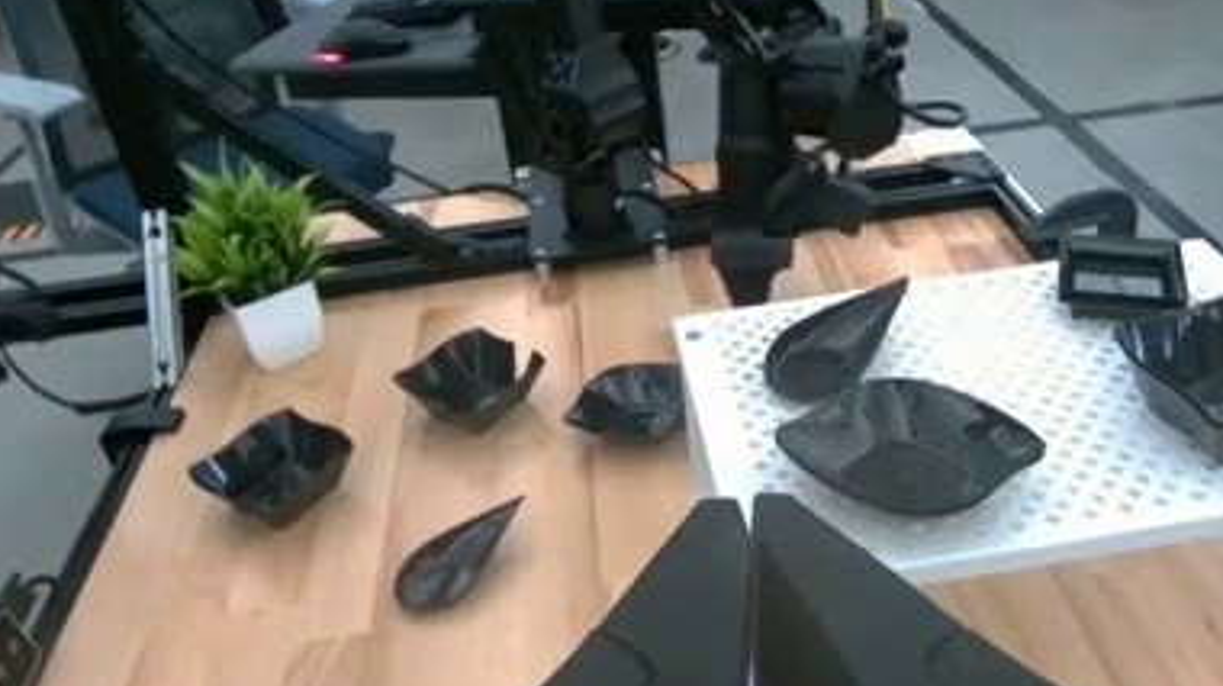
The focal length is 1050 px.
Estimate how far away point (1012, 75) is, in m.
3.39
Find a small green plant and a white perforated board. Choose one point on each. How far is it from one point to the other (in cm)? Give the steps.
Small green plant: at (249, 256), depth ≈ 78.8 cm
White perforated board: at (1121, 494), depth ≈ 44.6 cm
Offset across the image ≈ 52.2 cm
Depth offset = 78.8 - 44.6 = 34.2 cm
Distance = sqrt(offset across the image^2 + depth offset^2) = sqrt(52.2^2 + 34.2^2) = 62.4 cm
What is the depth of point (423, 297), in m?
0.92
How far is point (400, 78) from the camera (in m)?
1.28
